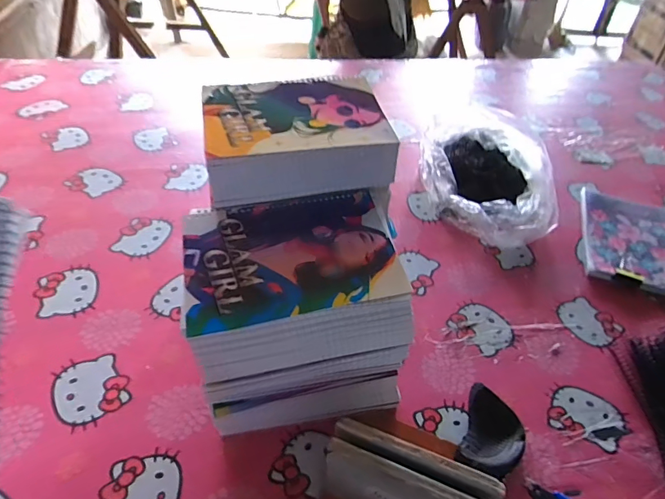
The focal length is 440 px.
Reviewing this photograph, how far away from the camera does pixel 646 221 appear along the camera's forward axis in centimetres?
73.4

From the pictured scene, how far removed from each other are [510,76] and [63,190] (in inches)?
42.84

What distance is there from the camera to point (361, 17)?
1.610 meters

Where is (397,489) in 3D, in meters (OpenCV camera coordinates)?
(0.056, 0.203, 0.369)

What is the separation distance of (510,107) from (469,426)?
951mm

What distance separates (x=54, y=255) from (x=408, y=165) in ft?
1.930

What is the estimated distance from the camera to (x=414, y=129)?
92.3cm

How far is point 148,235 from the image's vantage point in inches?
27.41

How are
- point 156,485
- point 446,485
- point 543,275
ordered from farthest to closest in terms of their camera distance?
point 543,275, point 156,485, point 446,485

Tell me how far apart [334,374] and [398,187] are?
0.433 meters

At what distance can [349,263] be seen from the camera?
1.394 feet

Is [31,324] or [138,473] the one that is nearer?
[138,473]

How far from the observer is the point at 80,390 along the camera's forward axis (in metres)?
0.526

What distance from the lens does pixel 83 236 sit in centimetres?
69.4

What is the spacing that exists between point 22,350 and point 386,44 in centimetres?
152.3

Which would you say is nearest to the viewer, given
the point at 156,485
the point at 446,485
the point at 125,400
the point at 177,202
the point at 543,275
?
the point at 446,485

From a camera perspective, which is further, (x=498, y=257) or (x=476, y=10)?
(x=476, y=10)

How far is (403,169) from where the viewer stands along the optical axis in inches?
32.56

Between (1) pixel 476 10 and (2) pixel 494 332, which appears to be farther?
(1) pixel 476 10

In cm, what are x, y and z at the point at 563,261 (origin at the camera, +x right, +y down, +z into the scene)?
(37.7, 1.9, 68.3)

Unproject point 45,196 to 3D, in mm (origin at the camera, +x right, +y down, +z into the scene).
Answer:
(-458, -85, 756)

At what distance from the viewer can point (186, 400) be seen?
519 mm

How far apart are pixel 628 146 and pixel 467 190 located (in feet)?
1.558
